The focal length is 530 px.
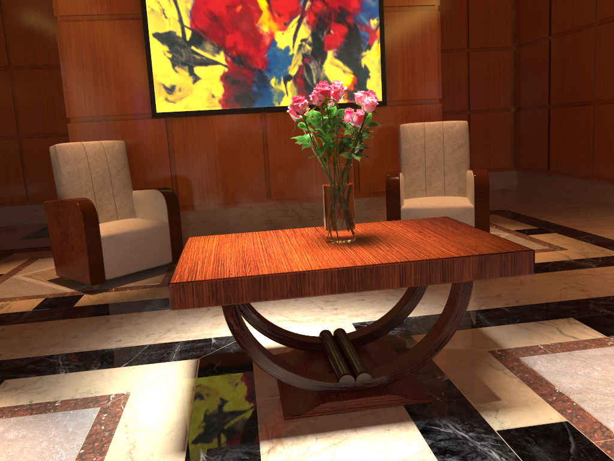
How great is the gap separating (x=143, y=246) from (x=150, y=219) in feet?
1.15

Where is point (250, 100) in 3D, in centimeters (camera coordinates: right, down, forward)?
(-47, -91, 447)

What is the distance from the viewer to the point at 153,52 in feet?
14.2

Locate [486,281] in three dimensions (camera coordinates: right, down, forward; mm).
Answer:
(1080, 433, 3197)

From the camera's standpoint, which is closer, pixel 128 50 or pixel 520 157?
pixel 128 50

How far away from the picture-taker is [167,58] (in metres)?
4.34

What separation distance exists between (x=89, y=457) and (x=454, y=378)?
4.23ft

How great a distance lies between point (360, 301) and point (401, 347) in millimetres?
669

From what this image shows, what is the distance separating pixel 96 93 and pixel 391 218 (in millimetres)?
2596

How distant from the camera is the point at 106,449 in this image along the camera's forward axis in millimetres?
1679

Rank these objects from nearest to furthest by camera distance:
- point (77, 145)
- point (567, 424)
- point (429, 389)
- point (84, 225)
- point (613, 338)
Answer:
point (567, 424) → point (429, 389) → point (613, 338) → point (84, 225) → point (77, 145)

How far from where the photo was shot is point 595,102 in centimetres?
561

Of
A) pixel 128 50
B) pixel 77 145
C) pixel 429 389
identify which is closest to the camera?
pixel 429 389

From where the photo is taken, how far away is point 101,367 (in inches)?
90.3

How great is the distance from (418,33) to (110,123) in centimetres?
275

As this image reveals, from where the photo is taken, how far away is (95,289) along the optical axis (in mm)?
3487

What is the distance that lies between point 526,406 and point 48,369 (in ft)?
6.33

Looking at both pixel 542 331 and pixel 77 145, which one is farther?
pixel 77 145

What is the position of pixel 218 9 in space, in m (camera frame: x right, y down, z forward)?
(-0.72, -1.63, 4.34)

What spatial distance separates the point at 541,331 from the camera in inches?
94.8

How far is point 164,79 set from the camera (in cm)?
436

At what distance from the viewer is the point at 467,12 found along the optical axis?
6918 millimetres
